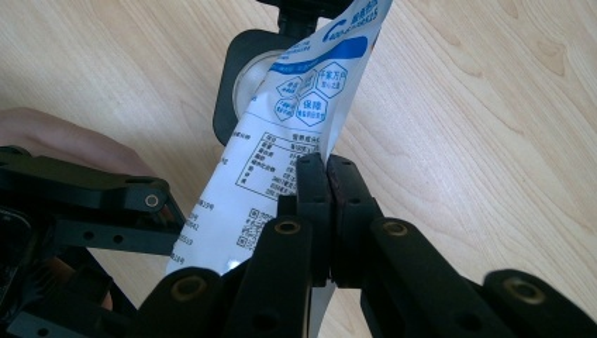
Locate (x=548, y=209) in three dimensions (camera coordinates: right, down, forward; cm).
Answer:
(22.6, 3.5, 27.2)

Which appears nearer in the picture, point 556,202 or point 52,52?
point 52,52

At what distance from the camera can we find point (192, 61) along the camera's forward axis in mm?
254

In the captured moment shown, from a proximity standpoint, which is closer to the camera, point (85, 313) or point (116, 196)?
point (116, 196)

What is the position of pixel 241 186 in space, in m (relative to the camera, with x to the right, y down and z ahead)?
(-0.022, 0.007, 0.123)

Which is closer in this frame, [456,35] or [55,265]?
[55,265]

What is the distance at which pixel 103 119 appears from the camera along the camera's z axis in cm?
25.2

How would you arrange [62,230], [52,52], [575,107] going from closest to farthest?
[62,230], [52,52], [575,107]

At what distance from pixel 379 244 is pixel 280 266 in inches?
0.92

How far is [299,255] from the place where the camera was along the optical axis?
65 mm

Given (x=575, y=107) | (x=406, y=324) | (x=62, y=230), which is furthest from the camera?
(x=575, y=107)

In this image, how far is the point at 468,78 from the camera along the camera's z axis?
0.871 ft

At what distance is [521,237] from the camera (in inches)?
10.71

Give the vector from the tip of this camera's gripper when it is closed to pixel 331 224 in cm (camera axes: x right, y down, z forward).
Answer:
(0.0, 0.7, -2.8)

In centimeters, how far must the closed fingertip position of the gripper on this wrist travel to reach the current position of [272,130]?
3.7

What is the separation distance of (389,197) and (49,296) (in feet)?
0.759

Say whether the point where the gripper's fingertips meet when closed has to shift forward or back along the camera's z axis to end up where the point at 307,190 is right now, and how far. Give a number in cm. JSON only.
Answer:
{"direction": "back", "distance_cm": 2.5}

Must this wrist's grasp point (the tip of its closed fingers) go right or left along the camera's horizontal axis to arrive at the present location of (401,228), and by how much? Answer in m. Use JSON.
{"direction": "right", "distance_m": 0.017}

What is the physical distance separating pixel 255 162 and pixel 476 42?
0.247m

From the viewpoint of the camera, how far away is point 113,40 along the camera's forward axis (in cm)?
25.1

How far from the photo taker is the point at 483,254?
0.271 m

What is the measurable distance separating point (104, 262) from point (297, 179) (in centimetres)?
24.0

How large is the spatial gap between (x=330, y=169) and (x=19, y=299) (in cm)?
12.6

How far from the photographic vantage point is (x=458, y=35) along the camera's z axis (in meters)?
0.264

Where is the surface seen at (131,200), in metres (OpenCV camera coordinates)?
(-0.063, 0.012, 0.116)

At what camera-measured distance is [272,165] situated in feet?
0.416

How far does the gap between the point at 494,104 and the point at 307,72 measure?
0.216 m
